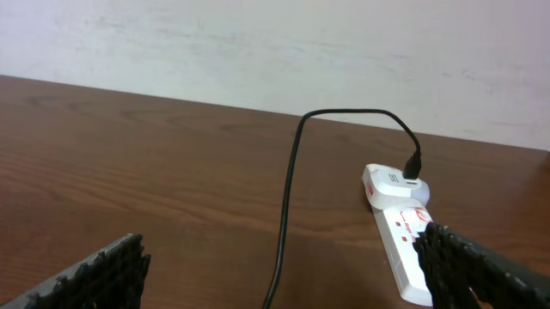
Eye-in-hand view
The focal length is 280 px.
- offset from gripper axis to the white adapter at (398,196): 14 cm right; 11 cm down
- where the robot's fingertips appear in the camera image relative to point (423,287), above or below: above
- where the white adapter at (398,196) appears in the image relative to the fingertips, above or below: above
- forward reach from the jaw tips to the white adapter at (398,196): 20 cm
